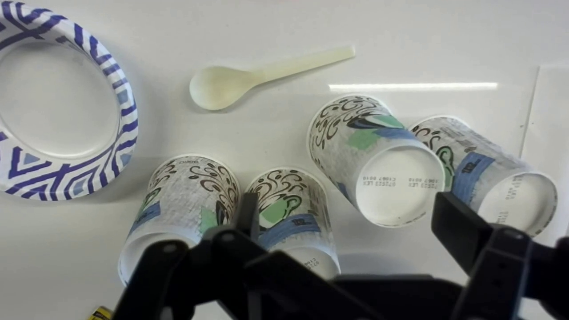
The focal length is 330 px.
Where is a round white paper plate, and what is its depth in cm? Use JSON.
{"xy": [126, 102], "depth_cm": 25.4}
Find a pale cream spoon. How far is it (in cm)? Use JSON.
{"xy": [266, 74], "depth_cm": 28.5}
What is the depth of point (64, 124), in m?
0.285
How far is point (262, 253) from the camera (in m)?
0.101
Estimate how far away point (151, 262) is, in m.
0.100
